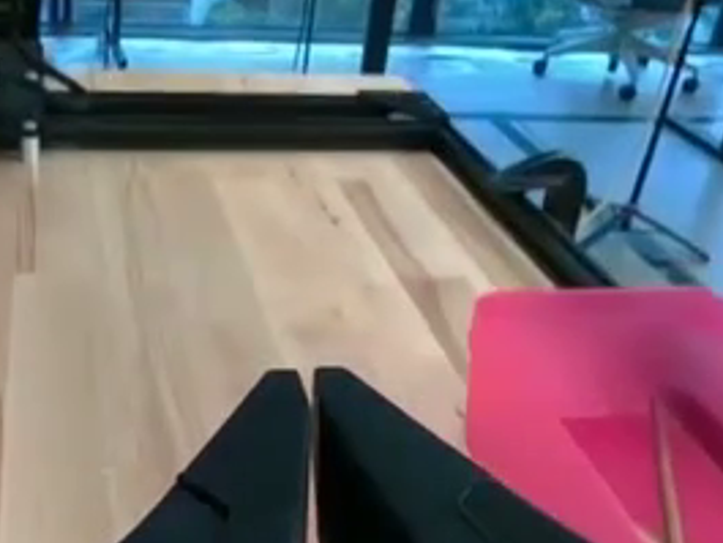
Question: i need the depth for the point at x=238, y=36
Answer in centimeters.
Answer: 344.6 centimeters

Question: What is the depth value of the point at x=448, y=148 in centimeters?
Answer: 70.3 centimeters

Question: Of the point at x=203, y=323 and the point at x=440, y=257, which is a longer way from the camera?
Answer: the point at x=440, y=257

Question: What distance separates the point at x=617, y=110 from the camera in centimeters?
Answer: 363.4 centimeters

